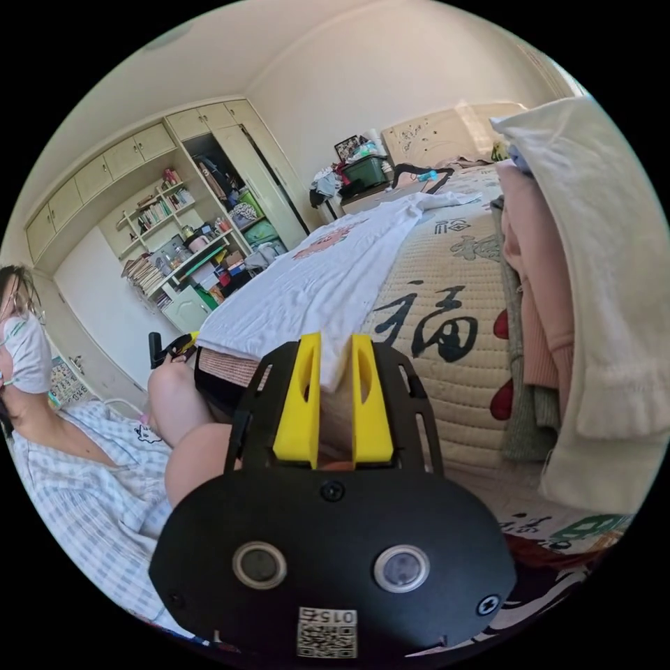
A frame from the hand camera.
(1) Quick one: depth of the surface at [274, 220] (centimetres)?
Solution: 231.3 cm.
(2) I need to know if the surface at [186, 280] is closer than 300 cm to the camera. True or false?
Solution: True.
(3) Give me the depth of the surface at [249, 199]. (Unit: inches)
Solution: 79.8 in.
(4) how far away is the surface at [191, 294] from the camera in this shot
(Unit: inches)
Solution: 71.1 in.
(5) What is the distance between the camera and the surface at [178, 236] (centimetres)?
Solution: 172.1 cm.
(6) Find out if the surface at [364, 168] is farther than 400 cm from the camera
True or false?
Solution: False.
